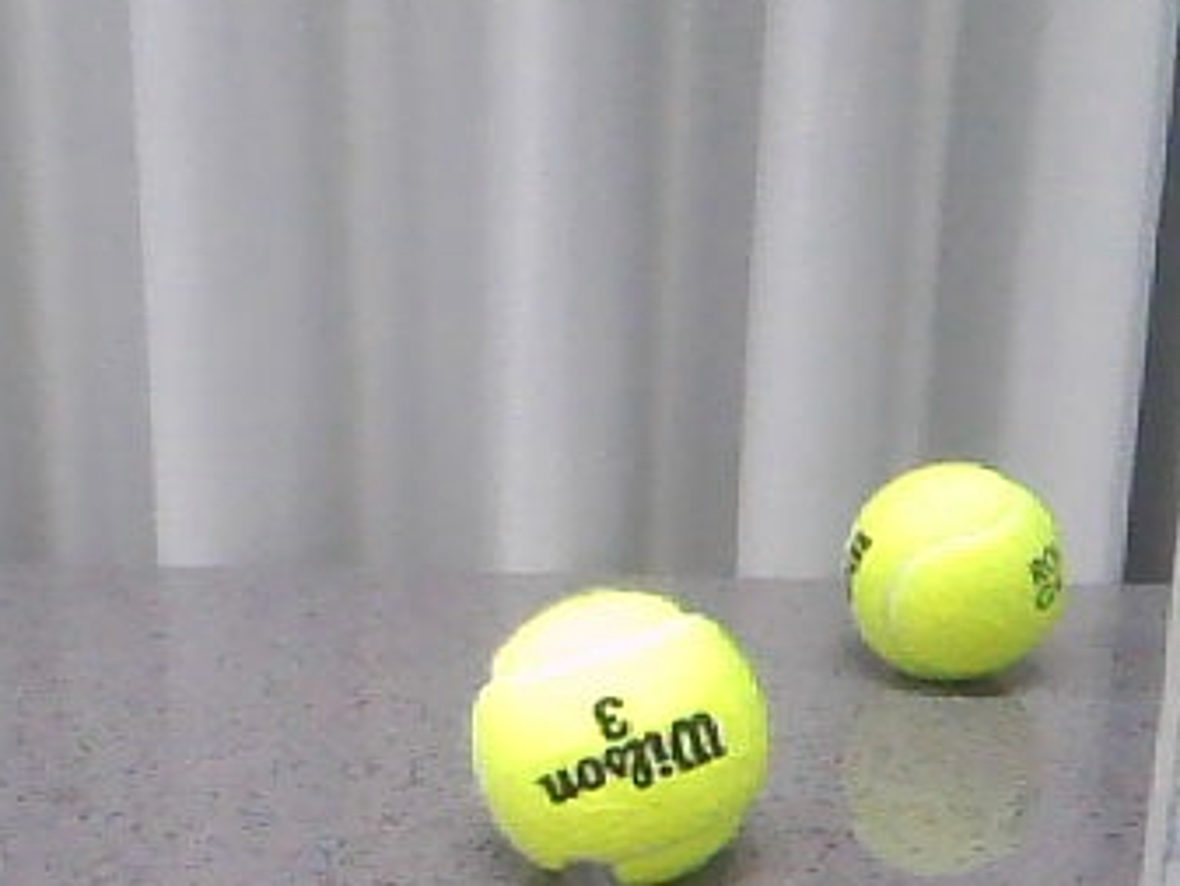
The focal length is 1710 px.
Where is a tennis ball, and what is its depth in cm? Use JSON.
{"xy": [614, 712], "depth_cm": 36.6}
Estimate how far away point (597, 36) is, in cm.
61.9
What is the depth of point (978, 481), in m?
0.528
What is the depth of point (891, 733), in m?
0.497
